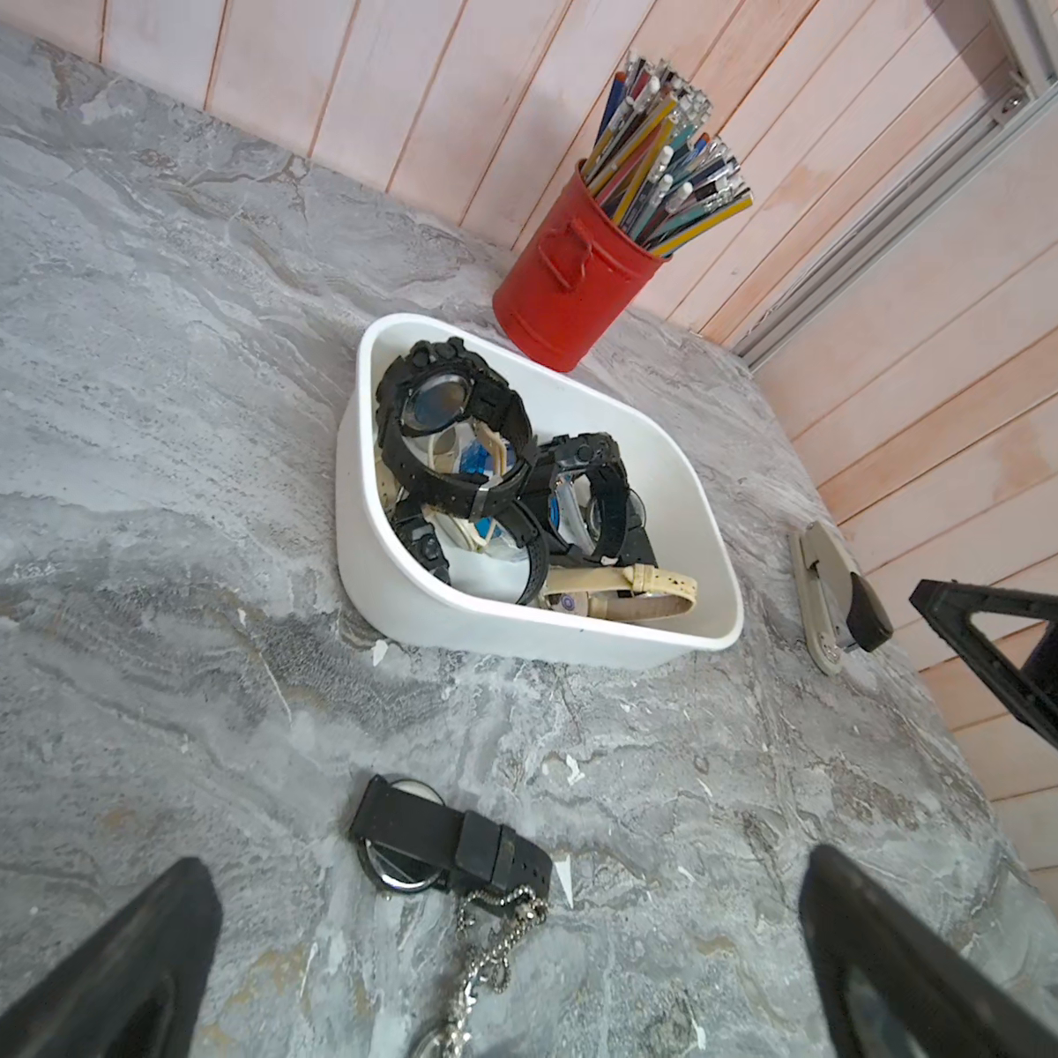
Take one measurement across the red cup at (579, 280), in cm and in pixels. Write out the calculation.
Real size: about 8.3 cm
Edges: (531, 240), (619, 315)
Size in the image = sqrt((619 - 531)^2 + (315 - 240)^2) = 116 px
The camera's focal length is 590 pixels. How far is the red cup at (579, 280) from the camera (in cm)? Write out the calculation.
Distance from the camera = focal length * real size / size in the image = 590 * 8.3 / 116 = 42.2 cm
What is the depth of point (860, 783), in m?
0.453
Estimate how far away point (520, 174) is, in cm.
54.3
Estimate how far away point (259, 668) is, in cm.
24.2
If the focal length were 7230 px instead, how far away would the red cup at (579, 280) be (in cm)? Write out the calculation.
Distance from the camera = focal length * real size / size in the image = 7230 * 8.3 / 116 = 517.3 cm
